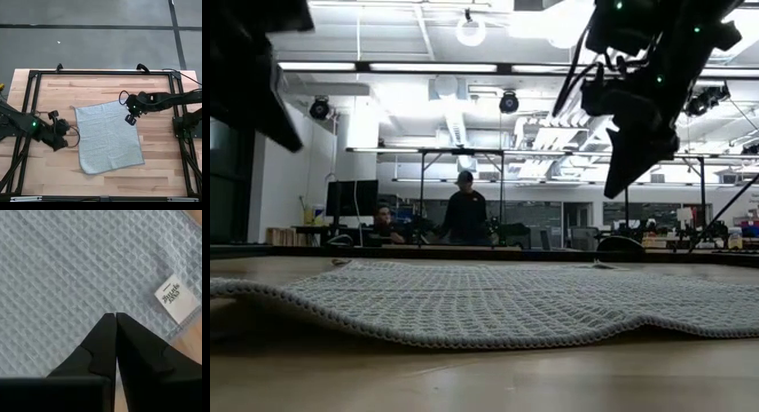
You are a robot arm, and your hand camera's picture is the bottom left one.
<question>How wide should I open the fingers to get around the white label @ [172, 296]?</question>
<answer>about 32 mm</answer>
<question>Looking at this photo, what's the depth of the white label @ [172, 296]?</question>
<answer>about 200 mm</answer>
